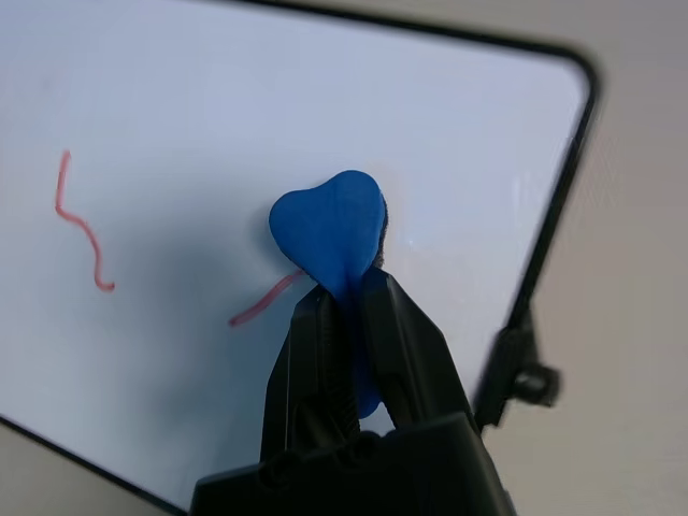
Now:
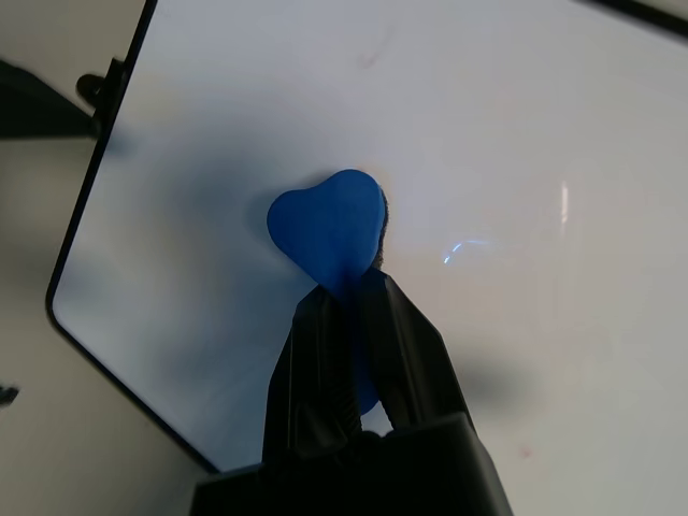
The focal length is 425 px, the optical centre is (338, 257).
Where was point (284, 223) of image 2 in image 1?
moved
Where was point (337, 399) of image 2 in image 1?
on the gripper
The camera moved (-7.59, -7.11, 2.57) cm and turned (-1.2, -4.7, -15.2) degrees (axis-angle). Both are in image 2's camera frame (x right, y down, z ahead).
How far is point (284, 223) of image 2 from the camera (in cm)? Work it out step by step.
Same point in image 1: it moved, so can't triangulate
Estimated depth ≈ 12.7 cm
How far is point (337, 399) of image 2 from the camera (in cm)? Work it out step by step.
Same point in image 1: it moves with the camera, so can't triangulate
Estimated depth ≈ 9.0 cm
